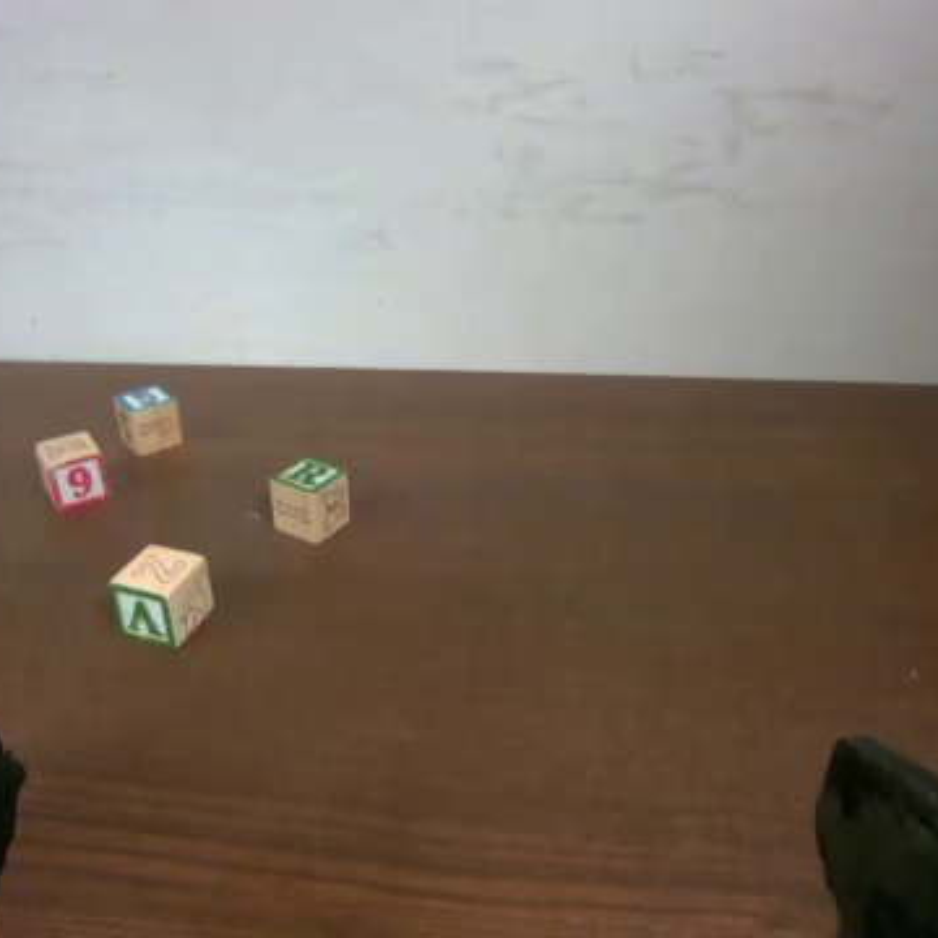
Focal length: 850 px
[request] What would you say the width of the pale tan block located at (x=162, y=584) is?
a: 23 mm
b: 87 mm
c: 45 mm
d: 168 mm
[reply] c: 45 mm
